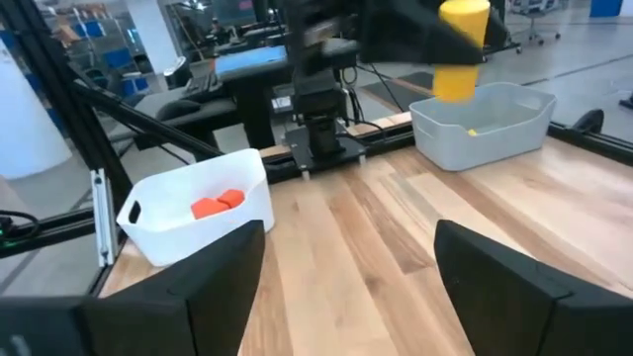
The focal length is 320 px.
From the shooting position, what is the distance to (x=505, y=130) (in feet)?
1.593

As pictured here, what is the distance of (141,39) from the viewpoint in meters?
4.549

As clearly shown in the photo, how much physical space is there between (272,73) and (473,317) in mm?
897

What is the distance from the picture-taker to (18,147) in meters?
3.244

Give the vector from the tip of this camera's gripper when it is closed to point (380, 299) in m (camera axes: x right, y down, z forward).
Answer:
(0.049, 0.102, 0.215)

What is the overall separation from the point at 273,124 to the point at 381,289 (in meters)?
0.733

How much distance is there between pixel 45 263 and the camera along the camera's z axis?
7.103 ft

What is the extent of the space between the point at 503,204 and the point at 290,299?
29.6 cm

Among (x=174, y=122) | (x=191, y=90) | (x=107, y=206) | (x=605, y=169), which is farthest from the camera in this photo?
(x=191, y=90)

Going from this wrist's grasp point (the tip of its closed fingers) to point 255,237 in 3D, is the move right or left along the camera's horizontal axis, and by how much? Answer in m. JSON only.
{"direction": "left", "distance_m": 0.030}

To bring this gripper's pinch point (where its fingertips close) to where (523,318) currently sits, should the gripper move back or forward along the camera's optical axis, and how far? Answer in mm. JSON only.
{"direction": "back", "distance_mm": 43}

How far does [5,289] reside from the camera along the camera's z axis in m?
1.988

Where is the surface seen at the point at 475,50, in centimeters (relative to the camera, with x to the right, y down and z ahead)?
(9.7, -8.1, 20.1)

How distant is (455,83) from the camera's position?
0.733ft

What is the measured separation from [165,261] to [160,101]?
2.631ft

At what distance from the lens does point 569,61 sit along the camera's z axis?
3483 millimetres

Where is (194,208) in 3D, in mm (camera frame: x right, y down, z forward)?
(-195, 44, 494)

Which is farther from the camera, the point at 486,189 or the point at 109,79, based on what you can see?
the point at 109,79

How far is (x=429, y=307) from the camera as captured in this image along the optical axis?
1.003ft

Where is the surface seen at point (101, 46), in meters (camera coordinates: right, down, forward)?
(-2.944, -1.781, 4.267)

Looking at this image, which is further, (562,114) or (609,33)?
(609,33)

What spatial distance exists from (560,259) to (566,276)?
325 mm

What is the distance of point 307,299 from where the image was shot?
34.2 centimetres

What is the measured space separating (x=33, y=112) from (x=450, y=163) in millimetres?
4265

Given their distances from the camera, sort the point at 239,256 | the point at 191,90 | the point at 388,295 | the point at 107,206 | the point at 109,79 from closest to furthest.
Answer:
the point at 239,256 → the point at 388,295 → the point at 107,206 → the point at 191,90 → the point at 109,79

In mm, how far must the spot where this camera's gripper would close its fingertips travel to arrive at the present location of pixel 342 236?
318

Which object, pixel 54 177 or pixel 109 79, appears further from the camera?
pixel 109 79
